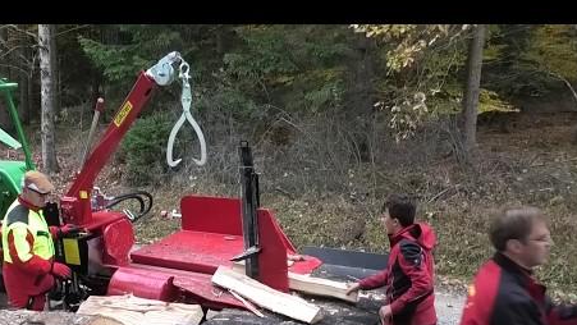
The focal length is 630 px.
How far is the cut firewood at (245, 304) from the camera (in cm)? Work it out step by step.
Edge pixels: (228, 289), (264, 317)
Real size ≈ 31.0 cm
Apparent size = sqrt((264 - 228)^2 + (317 - 289)^2) = 46 px
Depth = focal length * real size / apparent size = 630 * 31.0 / 46 = 424.6 cm
